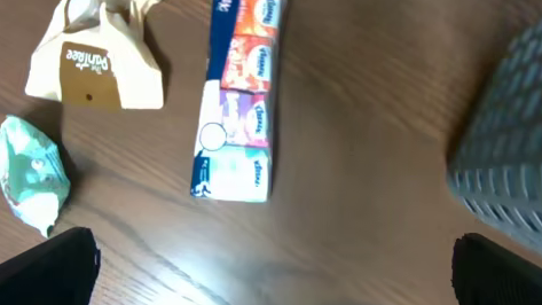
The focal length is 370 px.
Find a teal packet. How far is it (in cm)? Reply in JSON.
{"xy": [34, 182], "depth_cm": 35.9}
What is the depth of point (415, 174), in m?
0.418
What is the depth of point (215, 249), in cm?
39.5
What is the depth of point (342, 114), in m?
0.425
